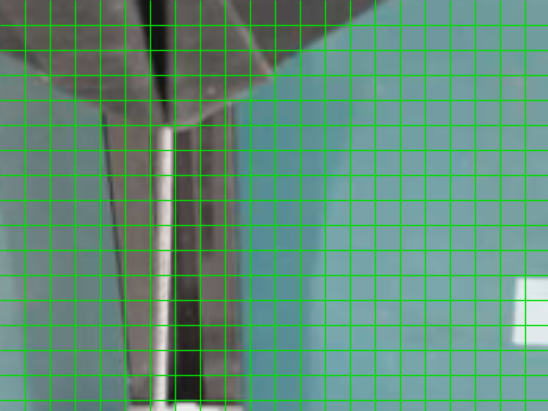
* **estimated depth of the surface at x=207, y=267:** 21.1 cm
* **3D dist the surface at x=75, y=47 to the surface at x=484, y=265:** 15.5 cm
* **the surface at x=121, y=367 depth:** 27.8 cm
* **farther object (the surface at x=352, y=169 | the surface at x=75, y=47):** the surface at x=352, y=169
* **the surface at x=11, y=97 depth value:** 23.6 cm
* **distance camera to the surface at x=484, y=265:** 26.0 cm
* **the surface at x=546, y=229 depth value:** 25.5 cm
